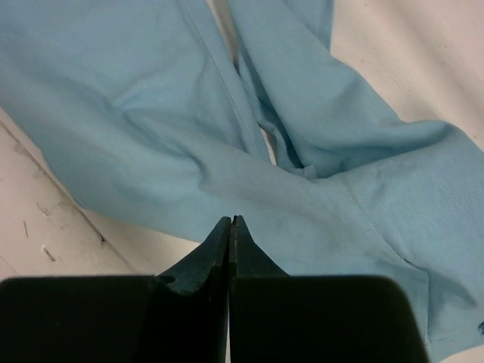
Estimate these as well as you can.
1. Still short of the cloth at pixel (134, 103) after the jaws advance 7 cm straight ahead? (yes/no)
yes
2. How far left/right must the TCP travel to sit in line with the cloth? Roughly is fine.
left: 10 cm
